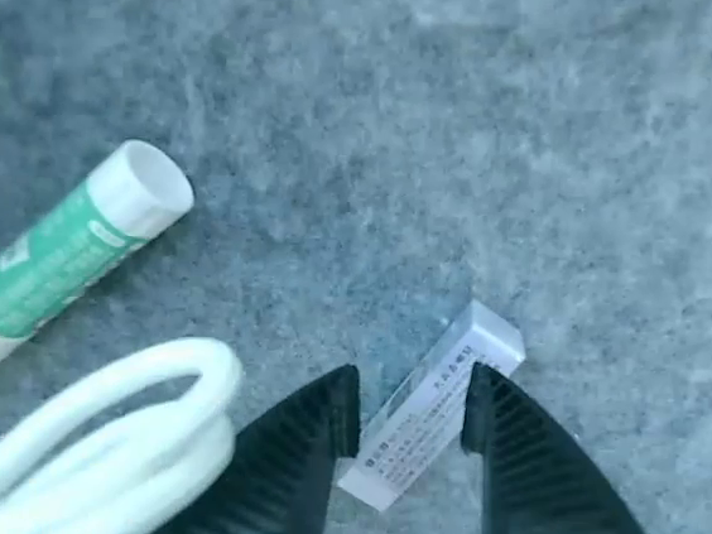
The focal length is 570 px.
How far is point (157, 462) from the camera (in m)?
0.079
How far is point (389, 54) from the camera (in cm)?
12.9
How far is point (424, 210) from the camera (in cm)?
13.9
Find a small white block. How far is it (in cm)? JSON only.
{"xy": [428, 413], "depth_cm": 13.9}
